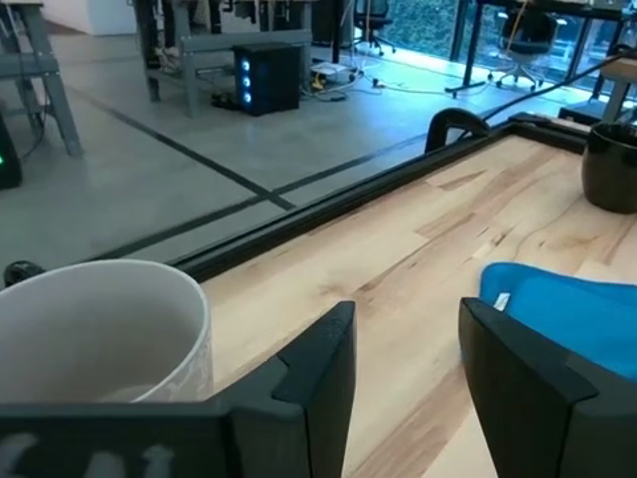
[request] Suppose the gripper grabbed at its current spot and missed the white mug; from the camera's view, was the white mug to the right or left of the miss?
[reply] left
[request] Drag the white mug horizontally toward the nearest side edge of the frame. Which of its sides is at the back, right or left?
[reply] right
